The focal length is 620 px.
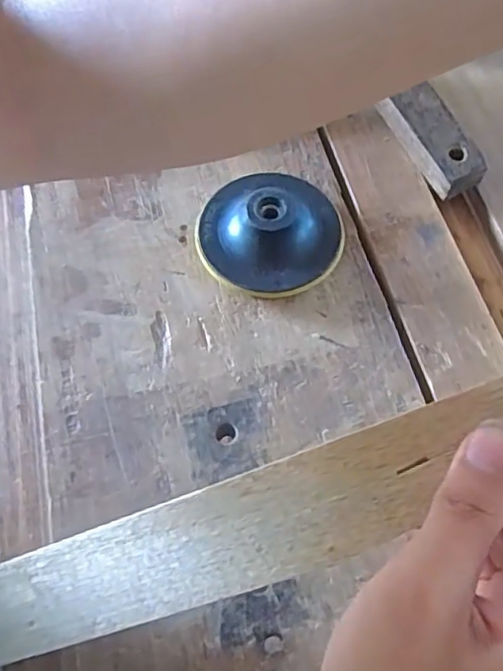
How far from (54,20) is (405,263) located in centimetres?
24.6

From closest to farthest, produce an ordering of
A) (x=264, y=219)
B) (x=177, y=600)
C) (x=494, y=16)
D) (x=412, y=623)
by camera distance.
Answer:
(x=494, y=16), (x=412, y=623), (x=177, y=600), (x=264, y=219)

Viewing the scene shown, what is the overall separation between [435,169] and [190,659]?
1.014 feet

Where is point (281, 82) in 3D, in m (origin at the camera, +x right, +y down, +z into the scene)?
(0.009, -0.078, 0.181)

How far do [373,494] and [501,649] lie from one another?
0.061 meters

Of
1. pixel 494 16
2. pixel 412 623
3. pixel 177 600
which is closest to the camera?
pixel 494 16

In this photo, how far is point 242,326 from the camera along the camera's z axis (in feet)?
1.193

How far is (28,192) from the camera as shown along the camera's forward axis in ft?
1.345

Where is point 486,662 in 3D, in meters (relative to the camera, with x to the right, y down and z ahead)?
(0.062, 0.084, 0.166)

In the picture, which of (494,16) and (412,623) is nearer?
(494,16)

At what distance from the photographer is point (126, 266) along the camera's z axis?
383 mm

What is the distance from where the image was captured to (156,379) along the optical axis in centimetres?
35.4

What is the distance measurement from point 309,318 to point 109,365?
116 mm

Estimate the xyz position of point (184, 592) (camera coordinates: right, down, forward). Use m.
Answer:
(-0.024, 0.096, 0.249)

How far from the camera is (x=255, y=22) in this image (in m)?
0.168

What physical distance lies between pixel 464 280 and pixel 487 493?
21.3 cm

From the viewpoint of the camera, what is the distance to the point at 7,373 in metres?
0.377

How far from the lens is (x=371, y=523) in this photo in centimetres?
21.5

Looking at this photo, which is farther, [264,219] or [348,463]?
[264,219]

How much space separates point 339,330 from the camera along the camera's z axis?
0.360 m

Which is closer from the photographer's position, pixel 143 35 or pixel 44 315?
pixel 143 35

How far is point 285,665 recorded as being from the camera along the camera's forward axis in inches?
11.58

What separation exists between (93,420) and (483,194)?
28.3 centimetres
